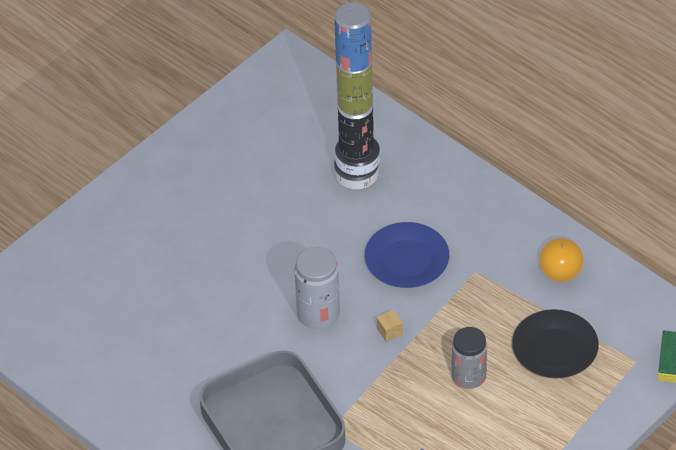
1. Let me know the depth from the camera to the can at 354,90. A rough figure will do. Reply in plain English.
About 5.2 m.
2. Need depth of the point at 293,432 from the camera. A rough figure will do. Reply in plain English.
Its depth is about 5.0 m.
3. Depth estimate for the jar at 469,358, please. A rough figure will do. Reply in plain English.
Approximately 5.0 m.
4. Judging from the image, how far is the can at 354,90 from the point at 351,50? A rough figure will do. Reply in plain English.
It comes to 0.1 m.
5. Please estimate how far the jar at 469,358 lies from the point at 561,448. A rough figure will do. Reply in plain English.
Close to 0.2 m.
